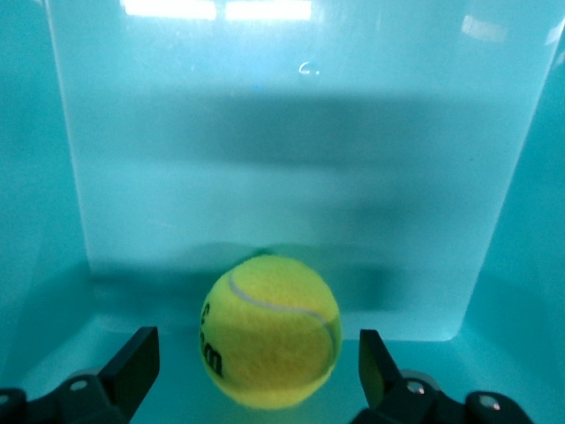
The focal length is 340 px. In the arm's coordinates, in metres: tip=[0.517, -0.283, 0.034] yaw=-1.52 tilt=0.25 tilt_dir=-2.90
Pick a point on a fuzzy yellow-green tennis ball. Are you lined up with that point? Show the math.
Fuzzy yellow-green tennis ball: pixel (271, 324)
Going straight down, the gripper lands at: (262, 337)
Gap right in the image ≈ 0.004 m
Gap up in the image ≈ 0.021 m
Image right, in the arm's axes = (cos(yaw), sin(yaw)) = (cos(-1.52), sin(-1.52)) = (0.051, -0.999)
Image up, in the arm's axes = (-sin(yaw), cos(yaw)) = (0.999, 0.051)
Move = gap right × image right + gap up × image up = 0.004 × (0.051, -0.999) + 0.021 × (0.999, 0.051) = (0.021, -0.003) m
Target = tip + move = (0.517, -0.283) + (0.021, -0.003) = (0.538, -0.286) m
Length of the move = √(0.021² + (-0.003)²) = 0.021 m
Lined up (within 0.02 m)? 0.021 ≥ 0.02, so no
